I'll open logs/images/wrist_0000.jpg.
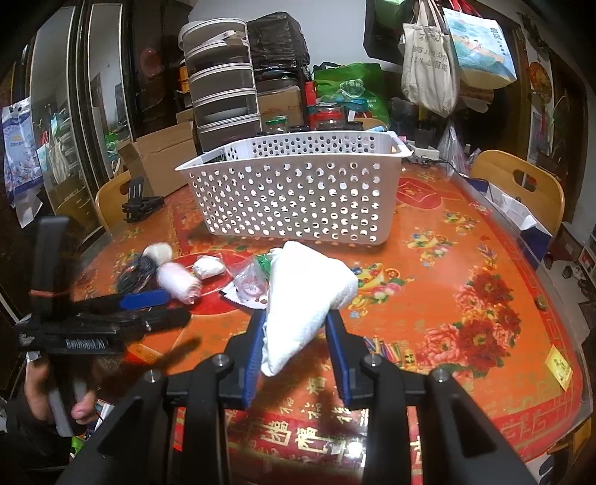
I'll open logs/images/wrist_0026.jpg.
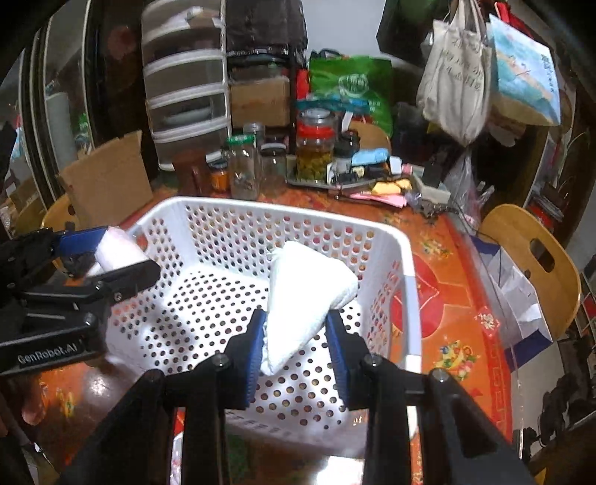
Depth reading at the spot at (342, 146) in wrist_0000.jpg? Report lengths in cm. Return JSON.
{"estimate_cm": 37.8}
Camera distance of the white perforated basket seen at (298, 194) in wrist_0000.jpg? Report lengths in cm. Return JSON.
{"estimate_cm": 24.8}
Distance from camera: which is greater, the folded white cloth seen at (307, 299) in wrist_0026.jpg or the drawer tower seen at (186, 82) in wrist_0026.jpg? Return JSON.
{"estimate": "drawer tower"}
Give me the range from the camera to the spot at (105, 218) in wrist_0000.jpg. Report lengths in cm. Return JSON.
{"estimate_cm": 54.1}
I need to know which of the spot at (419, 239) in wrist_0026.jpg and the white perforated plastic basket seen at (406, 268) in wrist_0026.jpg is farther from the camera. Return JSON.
{"estimate": "spot at (419, 239) in wrist_0026.jpg"}
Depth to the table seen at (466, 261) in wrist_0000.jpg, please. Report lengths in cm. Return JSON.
{"estimate_cm": 23.8}
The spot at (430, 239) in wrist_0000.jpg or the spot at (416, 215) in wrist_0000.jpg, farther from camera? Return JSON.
{"estimate": "spot at (416, 215) in wrist_0000.jpg"}
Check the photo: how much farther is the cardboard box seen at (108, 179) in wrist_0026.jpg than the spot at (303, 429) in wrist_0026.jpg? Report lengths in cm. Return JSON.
{"estimate_cm": 20.3}
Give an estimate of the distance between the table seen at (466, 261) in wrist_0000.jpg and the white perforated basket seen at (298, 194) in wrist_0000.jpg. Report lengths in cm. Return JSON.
{"estimate_cm": 23.3}
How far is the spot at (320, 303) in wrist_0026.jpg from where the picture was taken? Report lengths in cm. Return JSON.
{"estimate_cm": 12.4}
